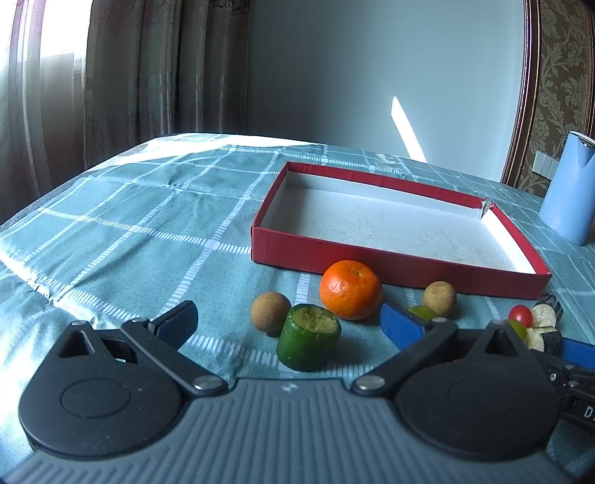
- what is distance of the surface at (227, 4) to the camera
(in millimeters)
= 844
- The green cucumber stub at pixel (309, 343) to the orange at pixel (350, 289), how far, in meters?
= 0.049
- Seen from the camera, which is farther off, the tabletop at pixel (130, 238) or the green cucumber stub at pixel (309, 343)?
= tabletop
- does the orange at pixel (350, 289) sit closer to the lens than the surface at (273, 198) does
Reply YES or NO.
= YES.
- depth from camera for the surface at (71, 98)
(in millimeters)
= 517
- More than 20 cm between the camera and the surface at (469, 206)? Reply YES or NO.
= YES.
